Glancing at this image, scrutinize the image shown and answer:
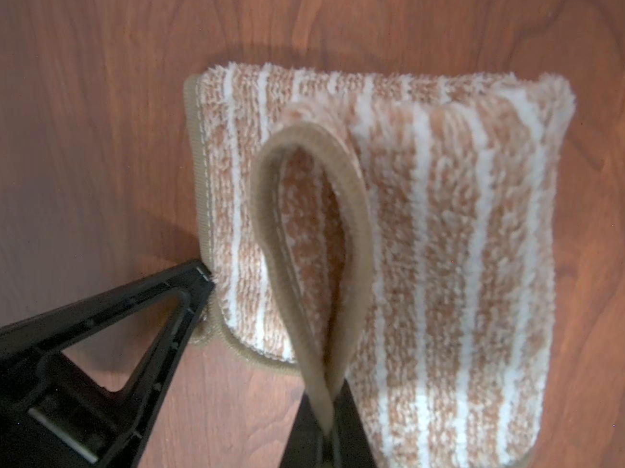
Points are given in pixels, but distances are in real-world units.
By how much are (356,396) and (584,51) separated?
0.143 m

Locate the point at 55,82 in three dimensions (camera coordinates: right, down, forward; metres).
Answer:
(-0.124, -0.069, 0.161)

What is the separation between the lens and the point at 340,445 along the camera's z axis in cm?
7.2

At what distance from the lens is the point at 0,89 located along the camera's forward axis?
0.169 metres

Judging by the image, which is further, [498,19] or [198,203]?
[198,203]

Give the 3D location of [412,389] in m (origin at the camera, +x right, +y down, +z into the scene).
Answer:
(0.035, 0.050, 0.113)

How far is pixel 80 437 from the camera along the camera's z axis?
11.9cm

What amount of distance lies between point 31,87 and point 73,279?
94 millimetres

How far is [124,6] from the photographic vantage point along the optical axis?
0.473ft

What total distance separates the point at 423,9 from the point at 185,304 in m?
0.152

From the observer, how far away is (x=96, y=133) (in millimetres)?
162

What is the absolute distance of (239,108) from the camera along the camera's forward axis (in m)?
0.131

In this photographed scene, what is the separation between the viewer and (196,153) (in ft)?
0.477

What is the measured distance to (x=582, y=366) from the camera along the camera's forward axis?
13.5 cm

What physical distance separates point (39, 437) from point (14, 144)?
138mm

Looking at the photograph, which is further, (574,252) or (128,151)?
(128,151)

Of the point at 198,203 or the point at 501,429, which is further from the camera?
the point at 198,203

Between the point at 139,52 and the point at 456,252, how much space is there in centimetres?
15.6

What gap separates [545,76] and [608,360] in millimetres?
113

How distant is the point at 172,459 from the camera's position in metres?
0.202

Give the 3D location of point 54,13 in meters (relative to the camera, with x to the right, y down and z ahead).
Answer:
(-0.119, -0.096, 0.153)
